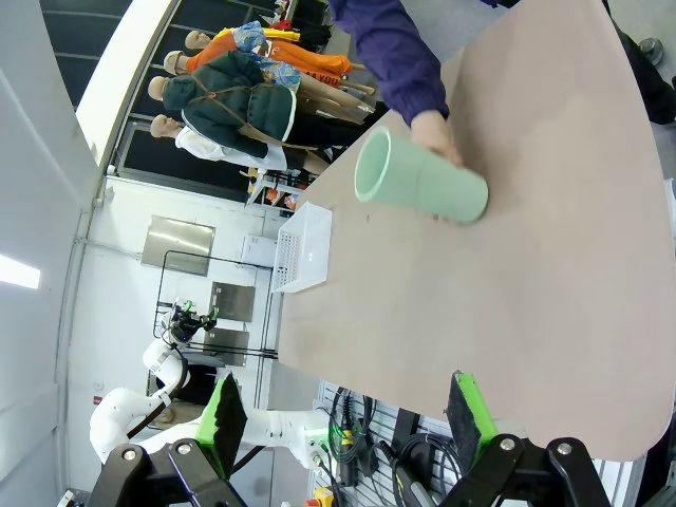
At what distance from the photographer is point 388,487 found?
0.786 meters

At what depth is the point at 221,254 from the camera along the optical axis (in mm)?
4362

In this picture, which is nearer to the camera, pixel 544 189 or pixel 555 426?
pixel 555 426

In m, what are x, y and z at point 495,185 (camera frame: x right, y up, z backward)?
(0.204, 0.107, -0.464)

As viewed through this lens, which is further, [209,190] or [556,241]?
[209,190]

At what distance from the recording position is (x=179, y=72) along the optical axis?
208.4 cm

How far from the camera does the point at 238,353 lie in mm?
4283

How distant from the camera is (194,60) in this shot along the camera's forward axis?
204.1cm

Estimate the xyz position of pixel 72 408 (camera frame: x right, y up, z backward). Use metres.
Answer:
(-3.010, -1.590, -3.384)

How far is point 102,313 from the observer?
3716mm

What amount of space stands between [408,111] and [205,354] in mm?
4145

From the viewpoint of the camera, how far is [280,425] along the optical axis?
40.70 inches

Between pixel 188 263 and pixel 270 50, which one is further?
pixel 188 263

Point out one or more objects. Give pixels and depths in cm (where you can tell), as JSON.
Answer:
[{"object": "basket", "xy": [293, 251]}, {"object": "cup", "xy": [423, 182], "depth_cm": 42.2}]

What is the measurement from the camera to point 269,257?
4.487 m

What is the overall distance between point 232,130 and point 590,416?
87.01 inches

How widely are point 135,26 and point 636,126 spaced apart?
541.6 centimetres

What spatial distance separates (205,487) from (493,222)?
457mm
